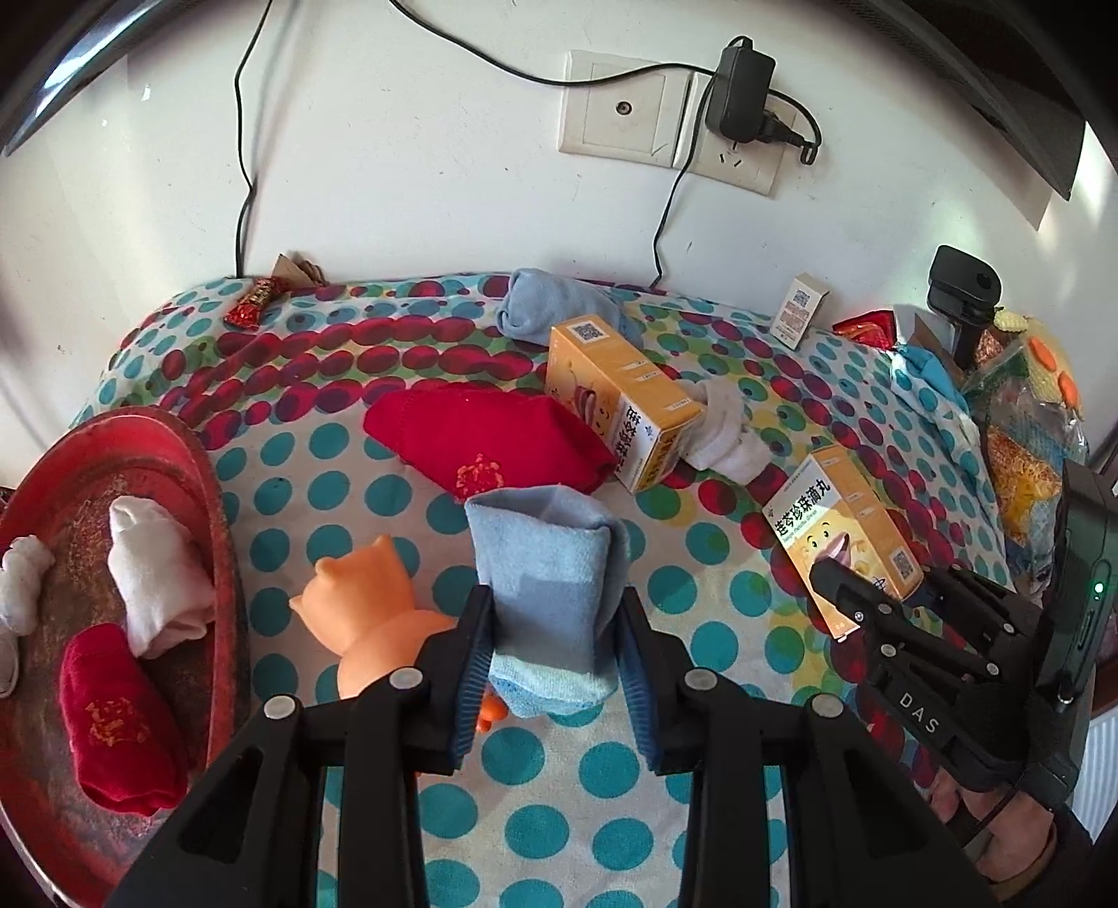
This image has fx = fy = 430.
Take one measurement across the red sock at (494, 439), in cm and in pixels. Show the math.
Actual size ≈ 9.9 cm
Edge pixels: (385, 446), (595, 434)
Size in pixels = √((595 - 385)² + (446 - 434)²) = 210 px
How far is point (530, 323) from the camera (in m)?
0.260
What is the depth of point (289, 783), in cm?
4.5
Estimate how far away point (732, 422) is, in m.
0.210
